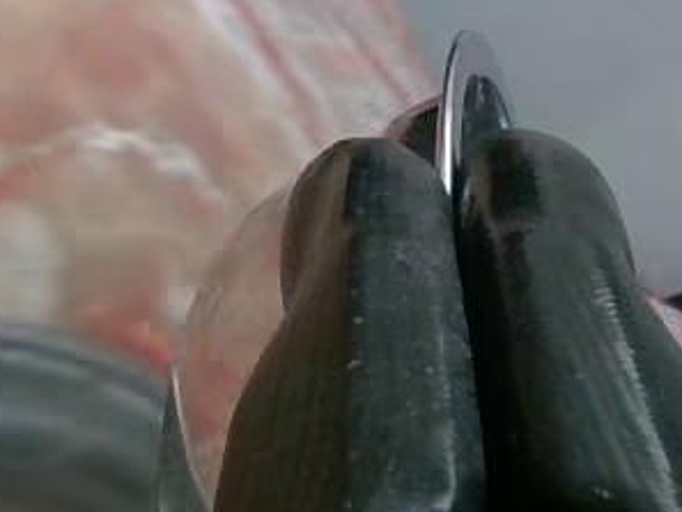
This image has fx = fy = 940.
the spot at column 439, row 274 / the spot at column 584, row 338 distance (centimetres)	1.2
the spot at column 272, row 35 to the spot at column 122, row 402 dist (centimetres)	33.4
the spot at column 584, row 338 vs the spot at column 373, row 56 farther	spot at column 373, row 56
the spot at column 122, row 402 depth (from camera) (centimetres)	19.8
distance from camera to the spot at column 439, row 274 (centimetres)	7.1
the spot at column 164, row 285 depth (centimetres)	29.2
